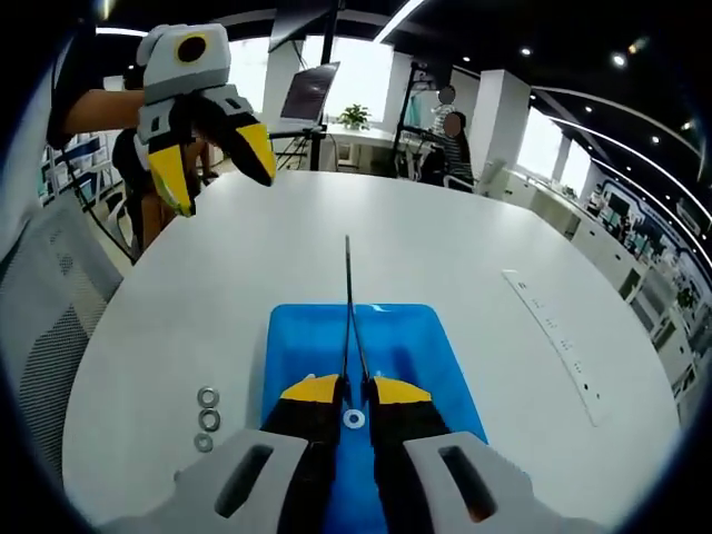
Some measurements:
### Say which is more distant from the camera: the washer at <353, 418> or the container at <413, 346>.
The container

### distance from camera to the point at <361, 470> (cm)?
11.4 centimeters

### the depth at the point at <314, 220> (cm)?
37.7 centimeters

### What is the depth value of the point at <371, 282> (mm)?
274 millimeters

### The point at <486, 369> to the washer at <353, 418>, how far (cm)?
13.9 centimeters

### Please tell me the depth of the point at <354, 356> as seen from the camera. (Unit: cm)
18.9 centimeters

